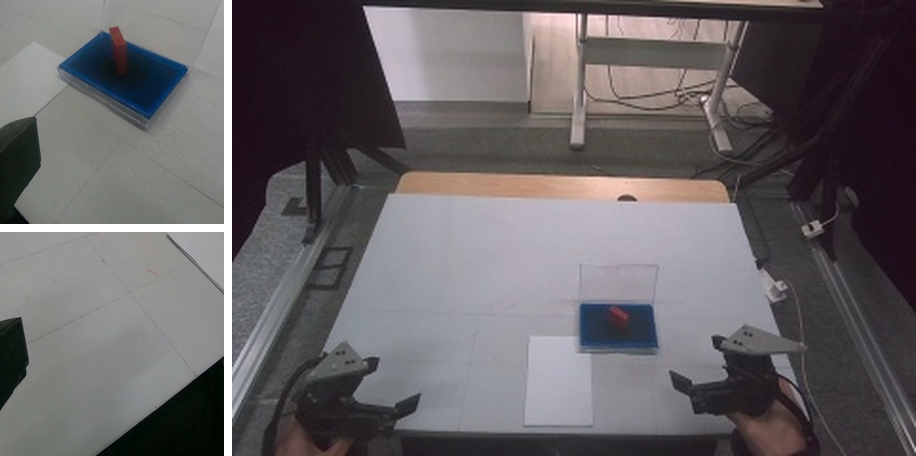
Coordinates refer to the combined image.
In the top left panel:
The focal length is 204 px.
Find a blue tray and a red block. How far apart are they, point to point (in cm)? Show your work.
Blue tray: at (156, 88), depth ~ 21.9 cm
Red block: at (118, 49), depth ~ 20.0 cm
Gap across the image ~ 5.4 cm
Depth gap = 21.9 - 20.0 = 1.9 cm
Total distance = sqrt(gap across the image**2 + depth gap**2) = sqrt(5.4**2 + 1.9**2) = 5.7 cm
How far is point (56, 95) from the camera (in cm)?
24.5
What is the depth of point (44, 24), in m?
0.334
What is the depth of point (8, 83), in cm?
26.2
